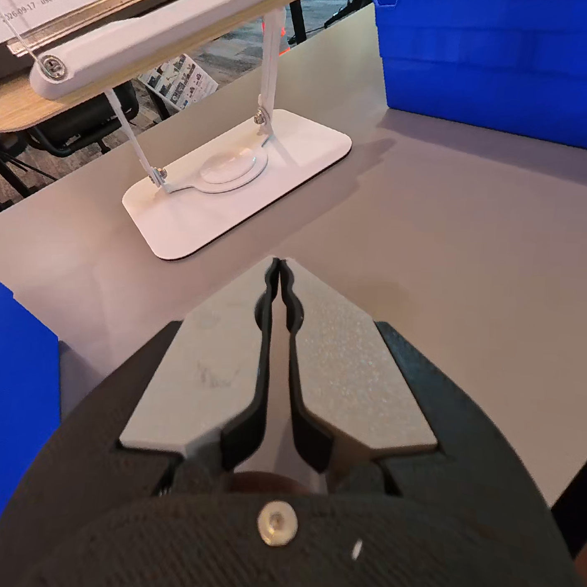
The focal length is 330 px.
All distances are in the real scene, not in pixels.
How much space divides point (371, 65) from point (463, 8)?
0.216 metres

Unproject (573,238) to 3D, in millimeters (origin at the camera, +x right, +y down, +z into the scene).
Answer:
(176, -35, 219)

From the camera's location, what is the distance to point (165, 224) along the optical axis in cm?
32.2

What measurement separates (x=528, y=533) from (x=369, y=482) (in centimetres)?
2.5

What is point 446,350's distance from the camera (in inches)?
7.55

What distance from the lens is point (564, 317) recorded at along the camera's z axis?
18.9cm

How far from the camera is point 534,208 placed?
24.0 centimetres

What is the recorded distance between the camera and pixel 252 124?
41.0 cm

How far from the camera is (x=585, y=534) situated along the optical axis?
0.452ft

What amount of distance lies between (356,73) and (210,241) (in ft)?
1.070

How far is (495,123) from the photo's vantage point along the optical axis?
0.976 ft

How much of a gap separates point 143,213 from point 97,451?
0.326m

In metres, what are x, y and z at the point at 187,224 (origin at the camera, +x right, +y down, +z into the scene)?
(-0.103, -0.066, 0.314)

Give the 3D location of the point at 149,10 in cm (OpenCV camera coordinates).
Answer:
(-8.6, -16.7, 19.2)

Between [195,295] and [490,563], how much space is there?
240 mm

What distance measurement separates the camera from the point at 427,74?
1.009 ft

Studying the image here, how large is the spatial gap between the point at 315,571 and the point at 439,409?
41 millimetres

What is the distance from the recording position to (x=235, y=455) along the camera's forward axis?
7.2 cm
